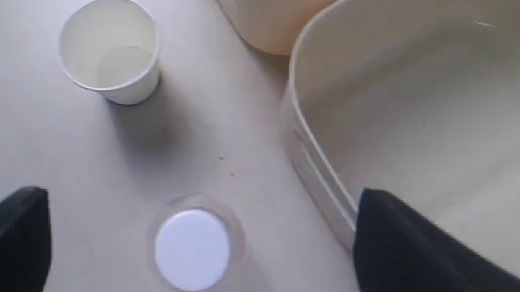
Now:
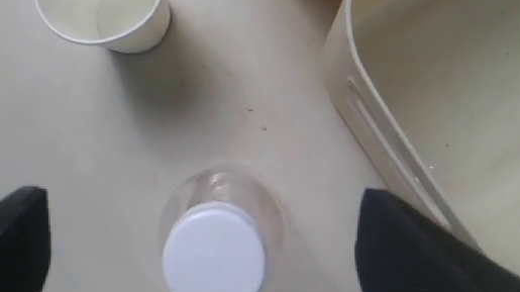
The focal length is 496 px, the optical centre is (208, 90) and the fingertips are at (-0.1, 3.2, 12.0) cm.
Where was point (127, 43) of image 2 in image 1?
[124, 95]
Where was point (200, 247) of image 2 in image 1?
[183, 237]
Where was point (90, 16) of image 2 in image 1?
[94, 70]
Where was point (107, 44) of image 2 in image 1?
[108, 93]
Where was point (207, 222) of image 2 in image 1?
[189, 220]
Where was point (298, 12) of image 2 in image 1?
[262, 81]
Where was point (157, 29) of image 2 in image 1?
[148, 86]
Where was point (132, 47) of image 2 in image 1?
[127, 99]
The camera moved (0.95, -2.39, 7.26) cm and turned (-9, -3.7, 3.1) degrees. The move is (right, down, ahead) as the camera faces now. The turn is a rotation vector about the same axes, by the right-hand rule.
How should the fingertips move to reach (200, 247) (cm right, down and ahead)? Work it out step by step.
Same point in image 1: (183, 237)
Lens distortion: small
Corrected for the turn = (183, 237) rotated by (9, 3.7, -3.1) degrees = (221, 156)
Disparity in y = 156 − 247 = -91 px
Pixels from centre = 156 − 90 = 66 px
Depth = (focal length × move down − pixels from centre × move ahead) / disparity = (496 × (-2.39) − 66 × 7.26) / (-91) = (-1185.44 − 479.16) / (-91) = -1664.6 / (-91) = 18.3 cm
Right of the camera = (x − centre x) × depth / focal length = (200 − 208) × 18.3 / 496 = -0.3 cm
Down from the camera = (y − centre y) × depth / focal length = (247 − 90) × 18.3 / 496 = 5.8 cm
Offset = (right, down, depth) − fingertips = (-0.3, 5.8, 18.3) − (-0.1, 3.2, 12.0) = (-0.2, 2.6, 6.3) cm
Between the fingers? no
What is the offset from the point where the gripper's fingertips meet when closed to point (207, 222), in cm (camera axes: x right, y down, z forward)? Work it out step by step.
Same point in image 1: (189, 220)
Lens distortion: small
Corrected for the turn = (189, 220) rotated by (9, 3.7, -3.1) degrees = (226, 139)
Disparity in y = 139 − 222 = -83 px
Pixels from centre = 139 − 90 = 49 px
Depth = (focal length × move down − pixels from centre × move ahead) / disparity = (496 × (-2.39) − 49 × 7.26) / (-83) = (-1185.44 − 355.74) / (-83) = -1541.18 / (-83) = 18.6 cm
Right of the camera = (x − centre x) × depth / focal length = (207 − 208) × 18.6 / 496 = 0.0 cm
Down from the camera = (y − centre y) × depth / focal length = (222 − 90) × 18.6 / 496 = 5.0 cm
Offset = (right, down, depth) − fingertips = (0.0, 5.0, 18.6) − (-0.1, 3.2, 12.0) = (0.1, 1.8, 6.6) cm
Between the fingers? no
